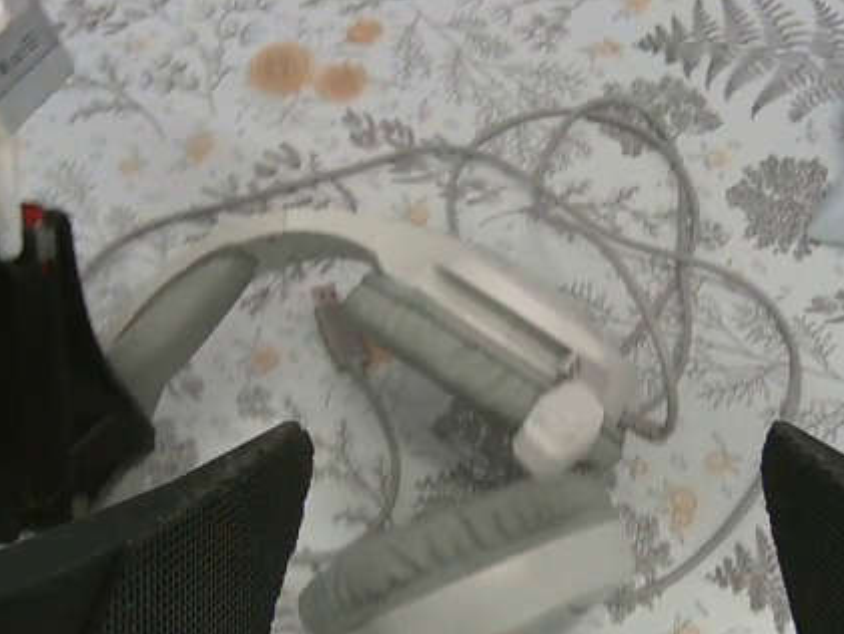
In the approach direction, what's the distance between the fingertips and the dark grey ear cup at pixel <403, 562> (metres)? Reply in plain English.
Depth-wise, along the approach, the dark grey ear cup at pixel <403, 562> lies in front of the fingers by 0.020 m.

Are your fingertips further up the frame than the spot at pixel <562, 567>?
Yes.

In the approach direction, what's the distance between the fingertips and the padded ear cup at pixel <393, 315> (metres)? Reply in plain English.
Depth-wise, along the approach, the padded ear cup at pixel <393, 315> lies in front of the fingers by 0.104 m.

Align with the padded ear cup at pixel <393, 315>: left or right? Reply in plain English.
The lateral correction needed for the padded ear cup at pixel <393, 315> is to the left.

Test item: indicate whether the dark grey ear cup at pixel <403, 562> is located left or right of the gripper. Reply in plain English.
Horizontally, the dark grey ear cup at pixel <403, 562> is offset from the gripper to the left.

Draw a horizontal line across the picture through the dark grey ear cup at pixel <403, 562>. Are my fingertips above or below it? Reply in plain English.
In the picture, the fingertips are above the dark grey ear cup at pixel <403, 562>.

